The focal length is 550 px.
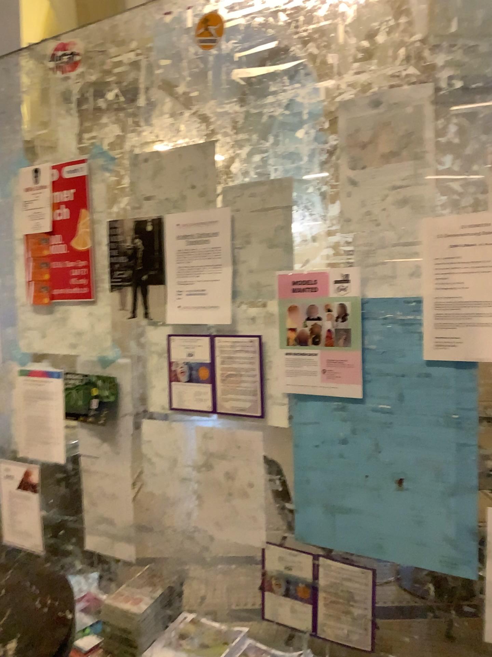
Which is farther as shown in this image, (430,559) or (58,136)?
(58,136)

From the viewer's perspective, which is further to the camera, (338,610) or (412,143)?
(338,610)

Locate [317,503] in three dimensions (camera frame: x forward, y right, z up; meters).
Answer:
(1.34, 0.18, -0.44)

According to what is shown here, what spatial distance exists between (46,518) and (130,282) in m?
0.85

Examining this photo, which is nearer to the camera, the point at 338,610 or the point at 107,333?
the point at 338,610

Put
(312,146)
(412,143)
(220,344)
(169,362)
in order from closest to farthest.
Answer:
(412,143)
(312,146)
(220,344)
(169,362)

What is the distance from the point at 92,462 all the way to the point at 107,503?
0.44ft

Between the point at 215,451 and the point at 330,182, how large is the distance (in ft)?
2.49

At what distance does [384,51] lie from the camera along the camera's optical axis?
119 cm

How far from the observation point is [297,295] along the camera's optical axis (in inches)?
51.1

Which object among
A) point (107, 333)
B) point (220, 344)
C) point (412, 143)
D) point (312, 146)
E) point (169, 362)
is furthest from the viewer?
point (107, 333)

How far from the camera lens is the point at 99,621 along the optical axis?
1824 millimetres

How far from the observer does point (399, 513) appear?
4.05ft

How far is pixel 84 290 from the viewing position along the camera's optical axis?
167 centimetres

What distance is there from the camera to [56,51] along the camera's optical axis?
65.2 inches

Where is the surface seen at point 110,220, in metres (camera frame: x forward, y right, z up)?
(1.61, -0.40, 0.30)

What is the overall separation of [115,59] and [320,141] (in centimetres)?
69

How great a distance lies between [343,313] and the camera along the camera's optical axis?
4.08 ft

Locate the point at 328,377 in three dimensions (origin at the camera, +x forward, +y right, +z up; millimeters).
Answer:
(1271, 193, -130)

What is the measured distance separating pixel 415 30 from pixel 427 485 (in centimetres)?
98

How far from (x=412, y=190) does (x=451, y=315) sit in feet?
0.94

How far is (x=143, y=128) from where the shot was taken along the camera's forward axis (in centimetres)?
153

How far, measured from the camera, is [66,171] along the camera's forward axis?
1.67 metres
